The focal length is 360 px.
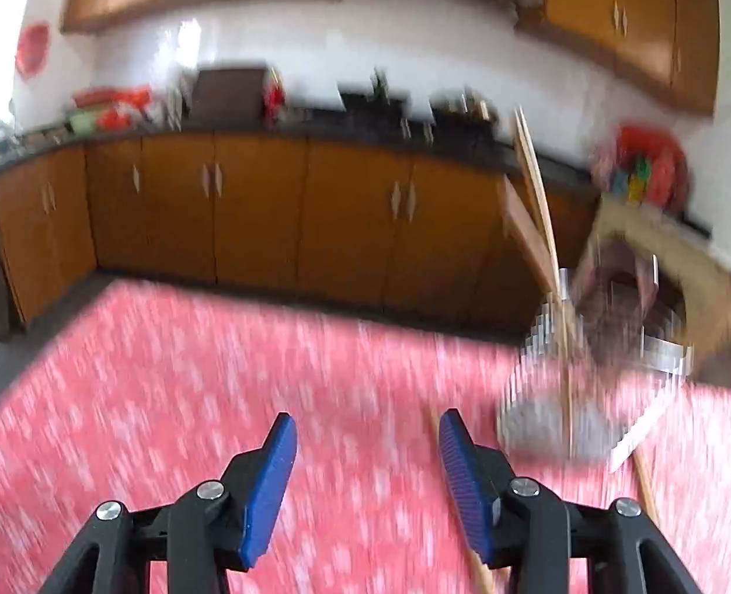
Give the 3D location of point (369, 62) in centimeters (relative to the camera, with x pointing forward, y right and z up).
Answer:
(151.5, 1.5, 116.8)

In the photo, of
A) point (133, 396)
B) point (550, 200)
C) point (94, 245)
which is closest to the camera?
point (133, 396)

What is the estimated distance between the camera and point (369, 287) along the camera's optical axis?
1.488 m

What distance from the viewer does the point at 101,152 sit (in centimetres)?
122.6

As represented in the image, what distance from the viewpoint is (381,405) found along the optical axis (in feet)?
0.973

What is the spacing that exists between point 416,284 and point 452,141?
62.1 centimetres

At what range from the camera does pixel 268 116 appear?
5.121ft

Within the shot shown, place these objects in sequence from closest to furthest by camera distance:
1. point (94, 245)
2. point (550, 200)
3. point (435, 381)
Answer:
point (435, 381), point (550, 200), point (94, 245)

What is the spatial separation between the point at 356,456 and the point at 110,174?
5.587 ft

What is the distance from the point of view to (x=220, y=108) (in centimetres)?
157.5

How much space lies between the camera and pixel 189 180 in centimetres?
129.4

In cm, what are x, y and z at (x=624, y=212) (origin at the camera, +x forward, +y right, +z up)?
(100.0, 89.9, 31.9)

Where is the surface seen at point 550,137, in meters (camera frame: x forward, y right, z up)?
(1.598, 0.970, 0.867)

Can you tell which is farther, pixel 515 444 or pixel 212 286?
pixel 212 286

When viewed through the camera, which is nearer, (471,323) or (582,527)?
(582,527)

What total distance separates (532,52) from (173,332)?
1980 mm

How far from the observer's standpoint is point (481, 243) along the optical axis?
1352mm

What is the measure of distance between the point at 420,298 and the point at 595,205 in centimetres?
84.9

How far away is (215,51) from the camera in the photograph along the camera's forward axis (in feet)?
4.909

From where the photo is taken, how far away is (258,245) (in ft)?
4.673

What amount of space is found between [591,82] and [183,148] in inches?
79.30

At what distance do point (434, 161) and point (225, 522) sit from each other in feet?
4.265

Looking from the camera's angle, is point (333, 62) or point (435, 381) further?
point (333, 62)
